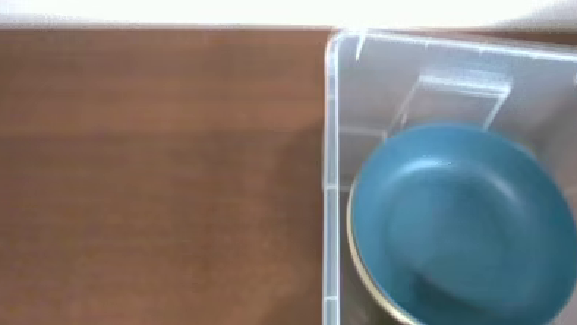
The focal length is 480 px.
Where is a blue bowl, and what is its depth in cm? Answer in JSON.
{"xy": [464, 243], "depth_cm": 46.1}
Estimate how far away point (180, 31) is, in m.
0.562
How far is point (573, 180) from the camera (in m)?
0.470
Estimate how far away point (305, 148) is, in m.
0.513
